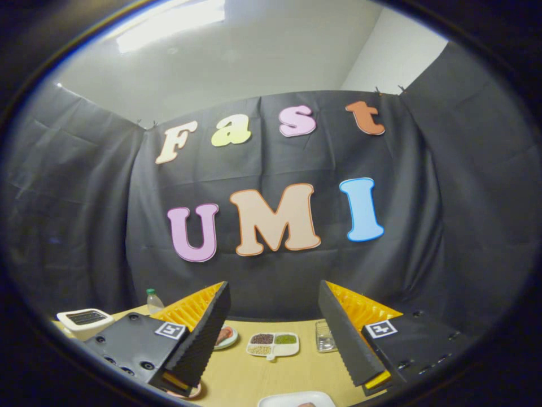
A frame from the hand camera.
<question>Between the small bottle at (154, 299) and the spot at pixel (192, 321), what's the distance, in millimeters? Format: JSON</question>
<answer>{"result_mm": 590}</answer>
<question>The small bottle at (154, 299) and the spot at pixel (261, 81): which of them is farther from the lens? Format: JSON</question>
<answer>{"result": "spot at pixel (261, 81)"}</answer>
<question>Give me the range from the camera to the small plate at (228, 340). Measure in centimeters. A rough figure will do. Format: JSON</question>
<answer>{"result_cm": 45}</answer>
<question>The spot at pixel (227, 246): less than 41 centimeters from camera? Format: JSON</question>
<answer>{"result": false}</answer>
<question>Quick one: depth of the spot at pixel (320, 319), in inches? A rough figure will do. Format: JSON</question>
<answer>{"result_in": 23}</answer>
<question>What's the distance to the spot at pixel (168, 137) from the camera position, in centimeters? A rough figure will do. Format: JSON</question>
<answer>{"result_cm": 96}</answer>
